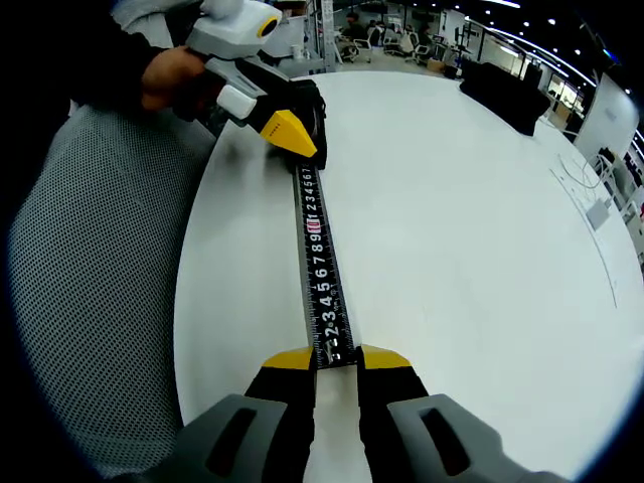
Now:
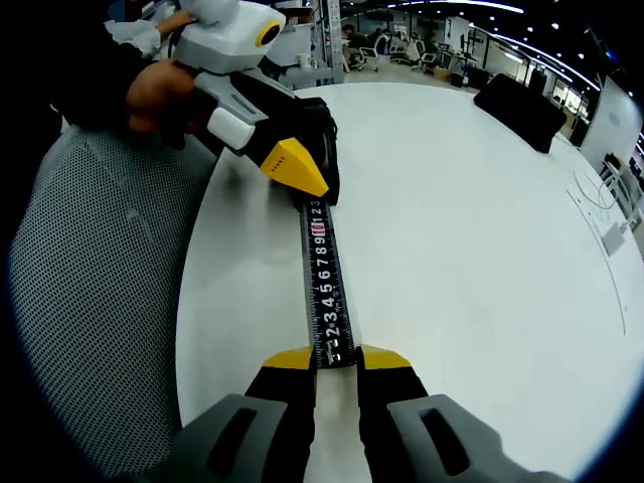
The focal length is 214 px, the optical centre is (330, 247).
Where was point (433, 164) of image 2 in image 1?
[417, 141]
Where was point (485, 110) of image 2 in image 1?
[470, 95]
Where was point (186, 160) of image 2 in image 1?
[189, 140]
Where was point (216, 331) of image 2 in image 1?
[217, 286]
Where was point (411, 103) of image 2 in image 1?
[399, 89]
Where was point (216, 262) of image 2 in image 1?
[218, 226]
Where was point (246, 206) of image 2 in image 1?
[245, 178]
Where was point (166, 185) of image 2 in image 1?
[169, 163]
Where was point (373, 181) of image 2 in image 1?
[362, 154]
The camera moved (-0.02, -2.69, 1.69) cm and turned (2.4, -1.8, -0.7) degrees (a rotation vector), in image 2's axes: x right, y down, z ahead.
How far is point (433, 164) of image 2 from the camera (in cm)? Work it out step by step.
Same point in image 1: (417, 141)
Lens distortion: too large to triangulate
Estimated depth ≈ 21.5 cm
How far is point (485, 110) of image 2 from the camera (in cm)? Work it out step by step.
Same point in image 1: (470, 95)
Lens distortion: too large to triangulate
Estimated depth ≈ 33.7 cm
